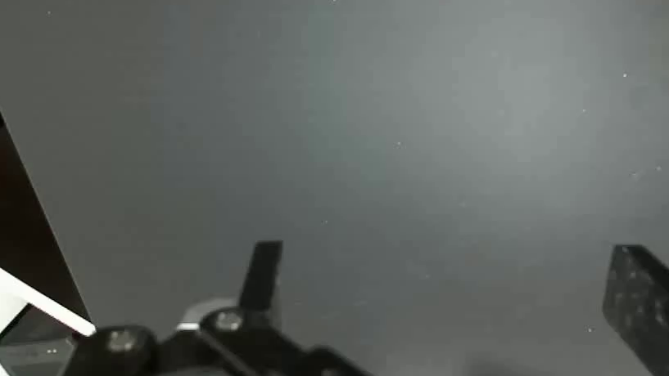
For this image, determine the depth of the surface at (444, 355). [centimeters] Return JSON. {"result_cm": 64.4}
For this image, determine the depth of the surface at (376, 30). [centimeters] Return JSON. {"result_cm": 47.6}
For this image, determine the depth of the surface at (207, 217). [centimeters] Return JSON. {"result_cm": 60.2}
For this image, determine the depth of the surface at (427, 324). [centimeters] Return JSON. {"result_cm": 62.5}
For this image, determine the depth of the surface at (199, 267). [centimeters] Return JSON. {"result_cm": 63.9}
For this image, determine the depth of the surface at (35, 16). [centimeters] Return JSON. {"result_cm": 52.1}
